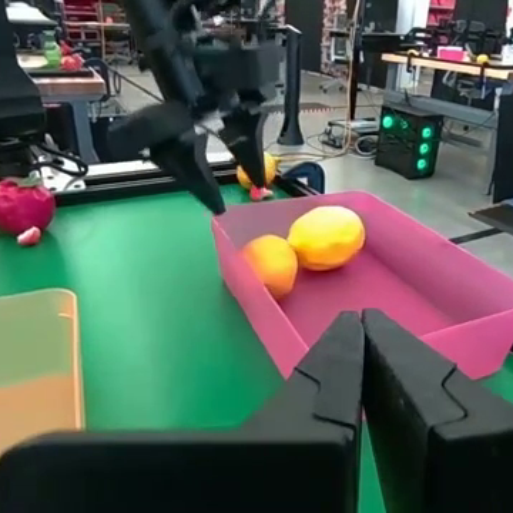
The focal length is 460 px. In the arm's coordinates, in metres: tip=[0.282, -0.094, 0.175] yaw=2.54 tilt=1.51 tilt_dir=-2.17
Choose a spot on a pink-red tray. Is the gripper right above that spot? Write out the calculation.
Pink-red tray: at (425, 291)
Where the gripper would land: below the image
Offset right in the image ≈ 0.107 m
Offset up in the image ≈ 0.302 m
Image right, in the arm's axes = (cos(yaw), sin(yaw)) = (cos(2.54), sin(2.54)) = (-0.824, 0.566)
Image up, in the arm's axes = (-sin(yaw), cos(yaw)) = (-0.566, -0.824)
Move = offset right × image right + offset up × image up = 0.107 × (-0.824, 0.566) + 0.302 × (-0.566, -0.824) = (-0.259, -0.188) m
New position = tip + move = (0.282, -0.094) + (-0.259, -0.188) = (0.023, -0.282) m
Distance to move = √((-0.259)² + (-0.188)²) = 0.320 m
Lined up (within 0.02 m)? 0.320 ≥ 0.02, so no
